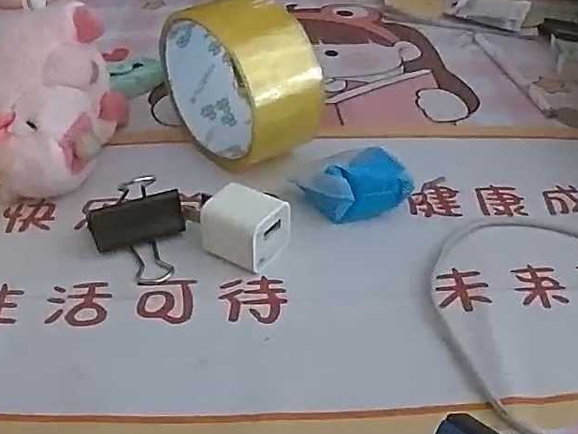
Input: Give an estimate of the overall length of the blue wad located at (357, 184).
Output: 4.8 cm
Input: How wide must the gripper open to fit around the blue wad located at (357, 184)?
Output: 3.0 cm
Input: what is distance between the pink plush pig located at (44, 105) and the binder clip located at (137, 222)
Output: 7.4 cm
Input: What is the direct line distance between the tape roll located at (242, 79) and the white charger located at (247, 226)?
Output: 7.1 cm
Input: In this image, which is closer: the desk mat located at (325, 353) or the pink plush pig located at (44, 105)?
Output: the desk mat
